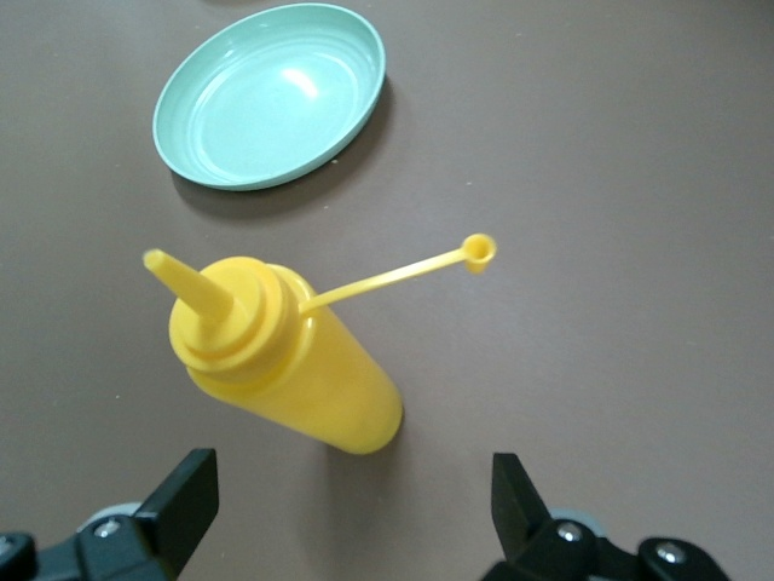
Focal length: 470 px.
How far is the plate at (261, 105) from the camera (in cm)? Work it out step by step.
Actual span ≈ 19.6 cm
Edges: (160, 153), (381, 43)
Span in pixels = √((381 − 160)² + (153 − 43)²) = 247 px
Distance = focal length × actual span / span in pixels = 470 × 19.6 / 247 = 37.3 cm
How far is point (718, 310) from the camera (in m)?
0.248
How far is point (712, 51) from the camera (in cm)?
32.1
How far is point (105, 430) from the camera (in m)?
0.301
